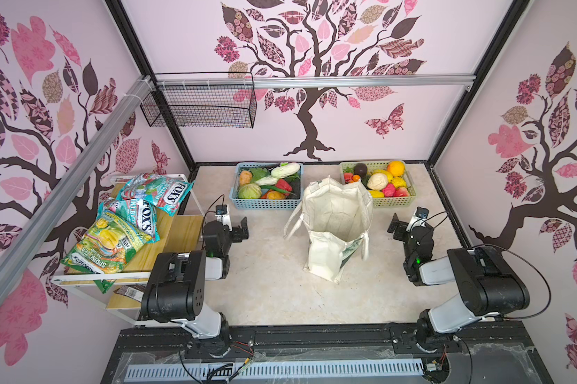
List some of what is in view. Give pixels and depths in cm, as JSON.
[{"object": "green yellow snack bag", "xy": [112, 238], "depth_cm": 55.0}, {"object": "black base rail", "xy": [468, 353], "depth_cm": 71.1}]
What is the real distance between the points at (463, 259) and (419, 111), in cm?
76.7
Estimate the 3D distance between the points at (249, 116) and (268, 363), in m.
0.761
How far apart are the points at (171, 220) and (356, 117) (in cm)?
82.3
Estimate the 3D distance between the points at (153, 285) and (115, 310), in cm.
32.9
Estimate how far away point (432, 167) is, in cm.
127.5
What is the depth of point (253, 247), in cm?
95.7
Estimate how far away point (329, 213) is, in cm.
102.4
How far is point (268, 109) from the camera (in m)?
1.052
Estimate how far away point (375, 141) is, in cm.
118.8
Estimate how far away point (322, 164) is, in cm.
123.5
